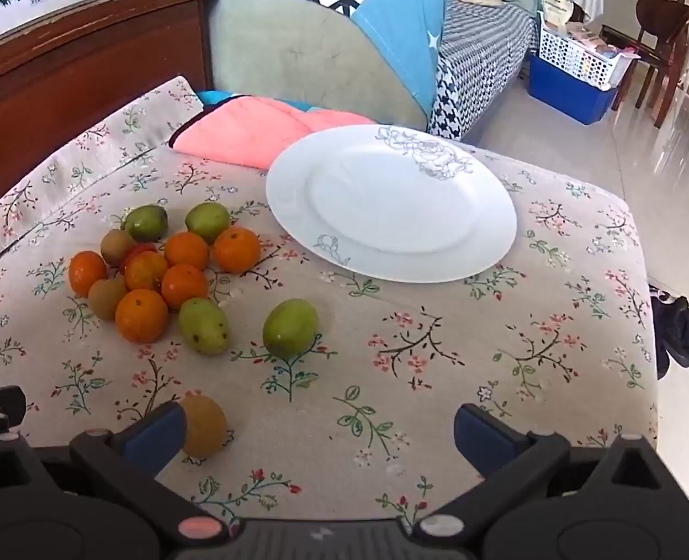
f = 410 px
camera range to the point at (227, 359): 22.8 centimeters
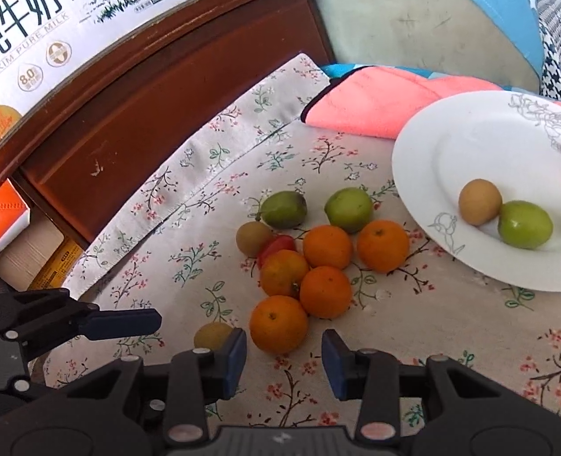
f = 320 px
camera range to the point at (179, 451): 4.7 centimeters
